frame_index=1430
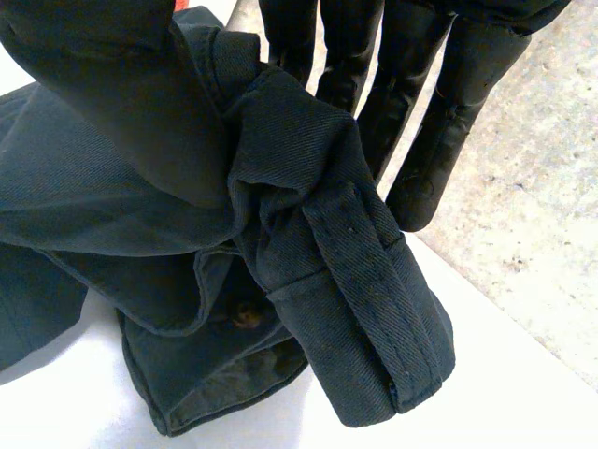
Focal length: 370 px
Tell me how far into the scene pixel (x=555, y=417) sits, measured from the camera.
Around 39.3 cm
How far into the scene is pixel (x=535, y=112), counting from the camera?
Around 54.0 cm
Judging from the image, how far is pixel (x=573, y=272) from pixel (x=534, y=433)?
Around 28.5 cm
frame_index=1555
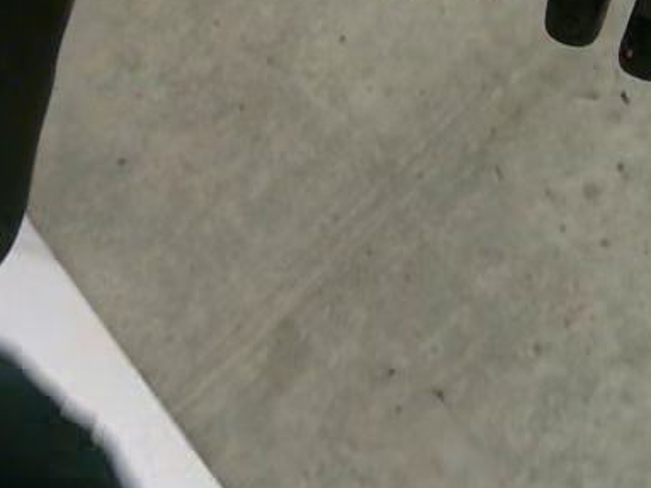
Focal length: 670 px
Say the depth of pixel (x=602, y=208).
Around 47.7 cm
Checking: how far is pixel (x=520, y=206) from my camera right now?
Around 49.7 cm
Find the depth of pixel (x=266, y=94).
Around 59.0 cm
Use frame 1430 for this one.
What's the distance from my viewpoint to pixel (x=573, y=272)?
Around 52.9 cm
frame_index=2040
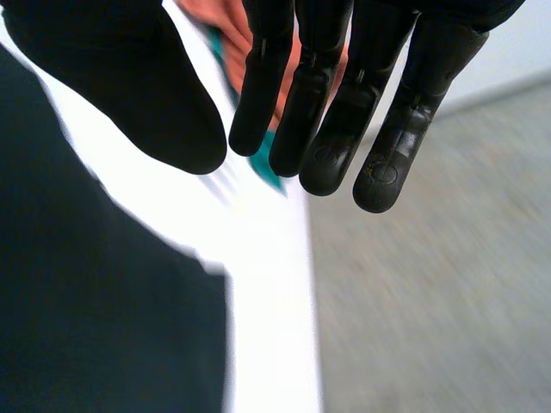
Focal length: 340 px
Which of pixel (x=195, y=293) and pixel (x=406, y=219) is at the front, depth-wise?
Pixel (x=195, y=293)
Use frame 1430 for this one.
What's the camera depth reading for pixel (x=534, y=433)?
Around 34.5 cm
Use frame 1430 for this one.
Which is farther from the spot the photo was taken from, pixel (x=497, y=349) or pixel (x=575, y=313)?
Pixel (x=575, y=313)
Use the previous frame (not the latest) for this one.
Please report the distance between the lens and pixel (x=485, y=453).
Around 46.4 cm
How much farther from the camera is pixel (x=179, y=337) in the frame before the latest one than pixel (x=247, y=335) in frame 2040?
18.2 cm
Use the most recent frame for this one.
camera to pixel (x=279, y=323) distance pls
Around 46.9 cm
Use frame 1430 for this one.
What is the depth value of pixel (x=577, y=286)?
Around 52.8 cm
